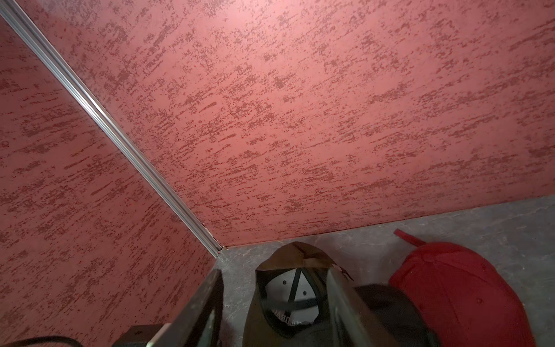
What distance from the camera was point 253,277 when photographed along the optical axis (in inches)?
24.26

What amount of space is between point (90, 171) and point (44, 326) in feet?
1.137

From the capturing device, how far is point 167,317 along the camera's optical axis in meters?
0.639

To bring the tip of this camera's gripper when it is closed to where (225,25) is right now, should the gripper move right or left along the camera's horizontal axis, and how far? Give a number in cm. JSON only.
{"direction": "left", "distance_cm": 10.2}

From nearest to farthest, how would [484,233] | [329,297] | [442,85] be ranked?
[329,297] → [442,85] → [484,233]

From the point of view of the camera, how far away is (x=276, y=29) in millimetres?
369

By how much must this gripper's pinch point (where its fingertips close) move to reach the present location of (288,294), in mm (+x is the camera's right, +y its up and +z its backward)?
(33, -245, -402)

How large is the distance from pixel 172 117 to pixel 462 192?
749 millimetres

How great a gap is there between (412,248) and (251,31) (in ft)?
1.848

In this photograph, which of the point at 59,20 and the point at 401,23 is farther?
the point at 59,20

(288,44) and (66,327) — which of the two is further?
(66,327)

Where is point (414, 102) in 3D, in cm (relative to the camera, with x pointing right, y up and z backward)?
(27.0, 12.1, -37.3)

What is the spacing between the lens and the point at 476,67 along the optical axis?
12.81 inches

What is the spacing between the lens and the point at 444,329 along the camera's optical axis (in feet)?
0.863

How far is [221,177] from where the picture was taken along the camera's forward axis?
627mm

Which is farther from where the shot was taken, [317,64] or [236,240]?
[236,240]

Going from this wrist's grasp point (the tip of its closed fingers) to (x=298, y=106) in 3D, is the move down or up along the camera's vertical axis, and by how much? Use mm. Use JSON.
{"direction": "up", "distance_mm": 183}

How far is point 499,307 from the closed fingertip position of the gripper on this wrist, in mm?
348

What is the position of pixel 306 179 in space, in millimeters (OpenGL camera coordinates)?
(90, -24, -538)

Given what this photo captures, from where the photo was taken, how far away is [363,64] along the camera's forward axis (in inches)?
14.28

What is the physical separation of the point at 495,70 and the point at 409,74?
0.406ft

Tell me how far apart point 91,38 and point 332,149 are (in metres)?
0.654

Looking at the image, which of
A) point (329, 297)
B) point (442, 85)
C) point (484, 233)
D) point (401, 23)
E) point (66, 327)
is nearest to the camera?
point (329, 297)

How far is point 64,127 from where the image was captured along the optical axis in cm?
54.1

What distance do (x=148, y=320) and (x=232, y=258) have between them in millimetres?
292

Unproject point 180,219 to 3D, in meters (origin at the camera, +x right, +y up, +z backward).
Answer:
(-0.367, -0.179, -0.762)

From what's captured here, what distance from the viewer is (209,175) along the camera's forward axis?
25.11 inches
